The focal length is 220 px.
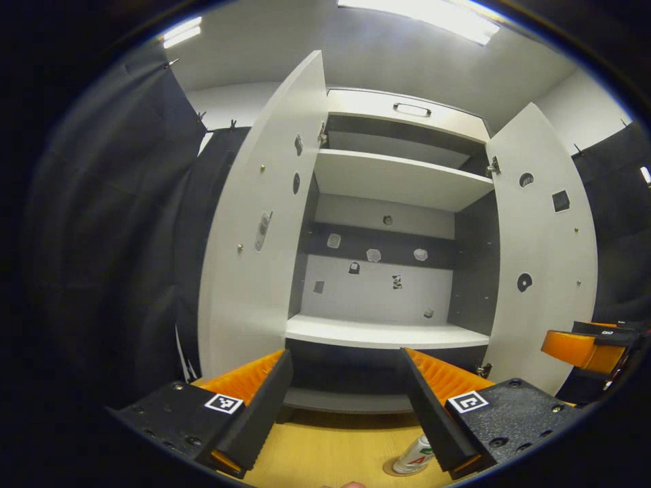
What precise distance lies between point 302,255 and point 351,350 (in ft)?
1.257

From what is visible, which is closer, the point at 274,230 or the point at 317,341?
the point at 274,230

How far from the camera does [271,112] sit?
0.708ft

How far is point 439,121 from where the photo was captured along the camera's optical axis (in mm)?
473

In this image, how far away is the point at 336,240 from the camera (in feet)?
2.410

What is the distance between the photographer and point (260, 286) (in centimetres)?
27.9

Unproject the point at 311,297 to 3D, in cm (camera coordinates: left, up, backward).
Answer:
(4.9, -20.4, -71.2)

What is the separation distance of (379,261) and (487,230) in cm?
37.3

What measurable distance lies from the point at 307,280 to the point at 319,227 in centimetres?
20.9

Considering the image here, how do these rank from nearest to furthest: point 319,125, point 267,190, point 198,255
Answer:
point 267,190 → point 319,125 → point 198,255

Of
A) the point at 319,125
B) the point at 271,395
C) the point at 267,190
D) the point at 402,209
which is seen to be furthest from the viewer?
the point at 402,209

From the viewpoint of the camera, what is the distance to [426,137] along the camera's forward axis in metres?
0.537

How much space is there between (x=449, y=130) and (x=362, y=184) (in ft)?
1.092

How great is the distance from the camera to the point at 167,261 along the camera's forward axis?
31.07 inches

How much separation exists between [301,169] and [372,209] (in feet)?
1.341

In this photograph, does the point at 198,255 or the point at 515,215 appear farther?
the point at 198,255

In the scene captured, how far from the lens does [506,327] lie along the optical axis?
320 mm

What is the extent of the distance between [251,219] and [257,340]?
0.189 meters

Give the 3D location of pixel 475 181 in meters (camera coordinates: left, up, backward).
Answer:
(-0.402, 0.196, -0.464)

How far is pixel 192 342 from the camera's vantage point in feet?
2.697

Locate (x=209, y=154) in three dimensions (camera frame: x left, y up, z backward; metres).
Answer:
(0.691, 0.586, -1.037)

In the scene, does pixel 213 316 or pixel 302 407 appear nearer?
pixel 213 316

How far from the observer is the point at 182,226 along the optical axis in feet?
2.906
